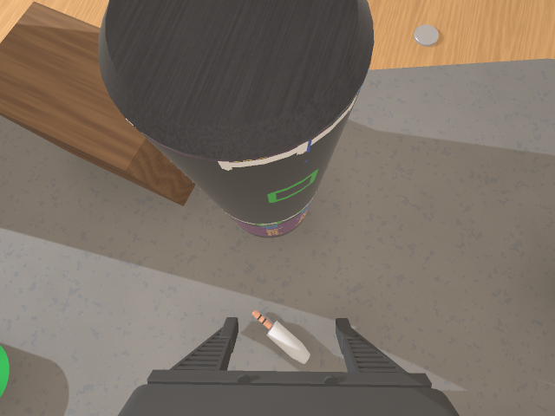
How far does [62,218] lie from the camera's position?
0.587 ft

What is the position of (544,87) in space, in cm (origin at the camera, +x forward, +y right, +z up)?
(19.2, 19.1, 8.6)

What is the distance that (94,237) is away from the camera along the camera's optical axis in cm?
17.6

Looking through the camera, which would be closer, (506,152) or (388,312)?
(388,312)

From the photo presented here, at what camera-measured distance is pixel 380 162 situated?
0.598ft

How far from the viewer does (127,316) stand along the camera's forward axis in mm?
164

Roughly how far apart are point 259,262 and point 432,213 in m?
0.12

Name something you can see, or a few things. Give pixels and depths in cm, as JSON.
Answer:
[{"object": "coin", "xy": [426, 35], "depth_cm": 20.1}, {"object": "plug", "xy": [284, 339], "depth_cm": 15.0}, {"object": "can", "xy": [240, 94], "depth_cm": 4.4}, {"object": "block", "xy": [76, 100], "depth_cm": 12.1}]

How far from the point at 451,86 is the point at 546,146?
0.07m

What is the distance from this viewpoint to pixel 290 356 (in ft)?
0.52

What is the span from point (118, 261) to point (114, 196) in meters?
0.04

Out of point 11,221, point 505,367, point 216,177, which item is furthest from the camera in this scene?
point 11,221

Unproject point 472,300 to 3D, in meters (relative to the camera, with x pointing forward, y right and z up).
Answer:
(0.162, 0.117, -0.056)

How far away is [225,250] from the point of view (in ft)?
0.56

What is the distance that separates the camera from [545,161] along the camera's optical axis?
0.589 ft

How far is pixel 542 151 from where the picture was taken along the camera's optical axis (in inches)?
7.14

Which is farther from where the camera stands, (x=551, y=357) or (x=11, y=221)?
(x=11, y=221)

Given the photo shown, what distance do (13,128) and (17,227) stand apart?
7.5 centimetres
